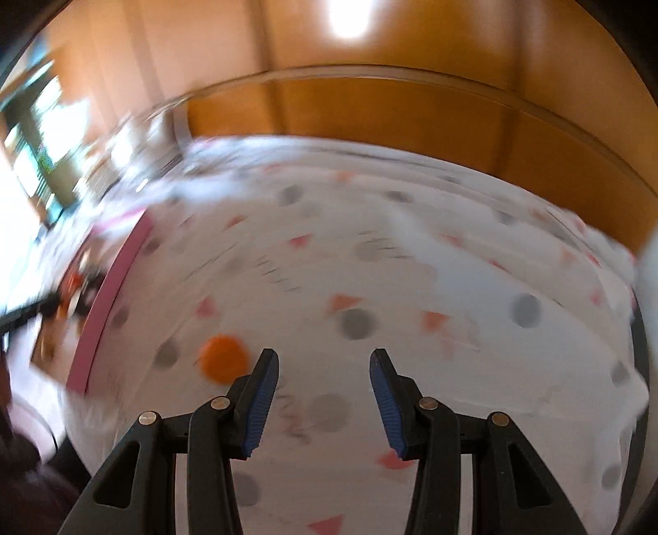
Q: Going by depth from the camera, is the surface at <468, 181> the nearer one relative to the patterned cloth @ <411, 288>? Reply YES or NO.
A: NO.
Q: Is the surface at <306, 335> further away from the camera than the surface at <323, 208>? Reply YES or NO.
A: NO.
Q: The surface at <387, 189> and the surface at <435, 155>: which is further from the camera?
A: surface at <435, 155>
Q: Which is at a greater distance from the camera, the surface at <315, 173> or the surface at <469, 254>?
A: surface at <315, 173>
